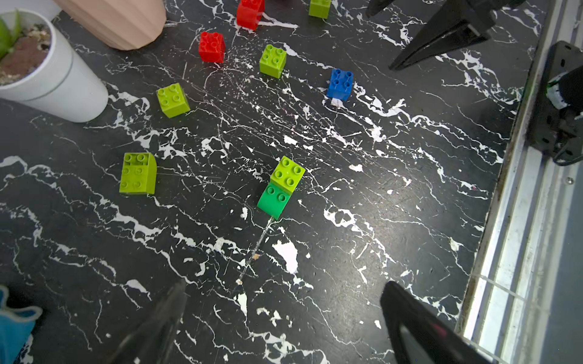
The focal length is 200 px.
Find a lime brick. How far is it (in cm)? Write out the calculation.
Pixel: (288, 173)
Edges: (279, 187), (295, 163)
Apparent size = sqrt((295 - 279)**2 + (187 - 163)**2) = 29 px
Real size ~ 3.4 cm
Depth = focal length * real size / apparent size = 200 * 3.4 / 29 = 23.4 cm
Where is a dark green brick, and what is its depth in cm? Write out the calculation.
Pixel: (272, 202)
Edges: (262, 193), (284, 207)
Apparent size = sqrt((284 - 262)**2 + (207 - 193)**2) = 26 px
Real size ~ 3.1 cm
Depth = focal length * real size / apparent size = 200 * 3.1 / 26 = 23.8 cm
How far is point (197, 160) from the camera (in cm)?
27.9
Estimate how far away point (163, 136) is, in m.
0.284
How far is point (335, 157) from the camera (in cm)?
28.8
